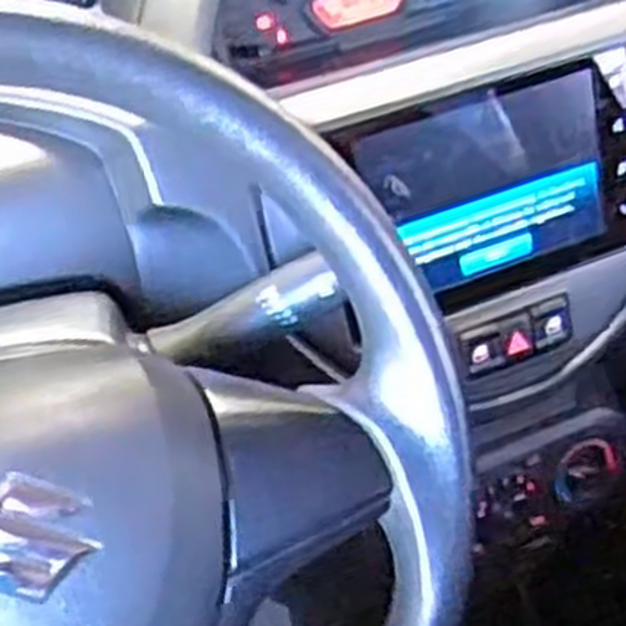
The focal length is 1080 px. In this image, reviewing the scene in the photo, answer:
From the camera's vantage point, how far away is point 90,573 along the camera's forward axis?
37.5 centimetres

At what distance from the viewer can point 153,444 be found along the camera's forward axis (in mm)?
402

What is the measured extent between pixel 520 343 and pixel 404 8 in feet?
0.706

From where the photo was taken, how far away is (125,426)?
400 mm

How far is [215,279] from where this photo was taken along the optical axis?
55.6 cm

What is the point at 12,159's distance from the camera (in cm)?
53.0

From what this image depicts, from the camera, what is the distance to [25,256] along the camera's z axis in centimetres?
53.5

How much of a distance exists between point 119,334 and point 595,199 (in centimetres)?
29.2

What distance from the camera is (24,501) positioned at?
1.212 ft

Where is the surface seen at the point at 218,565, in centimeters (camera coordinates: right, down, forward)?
(-3.7, 9.8, 41.3)

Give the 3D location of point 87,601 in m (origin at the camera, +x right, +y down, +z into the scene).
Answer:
(-0.080, 0.102, 0.373)

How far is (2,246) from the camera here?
53.1cm

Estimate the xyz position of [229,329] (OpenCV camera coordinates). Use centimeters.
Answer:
(-3.9, 0.9, 52.0)

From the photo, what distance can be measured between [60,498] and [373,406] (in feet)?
0.434

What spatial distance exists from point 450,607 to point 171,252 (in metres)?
0.227

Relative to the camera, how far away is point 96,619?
0.373 meters

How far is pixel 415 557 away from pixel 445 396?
68 millimetres
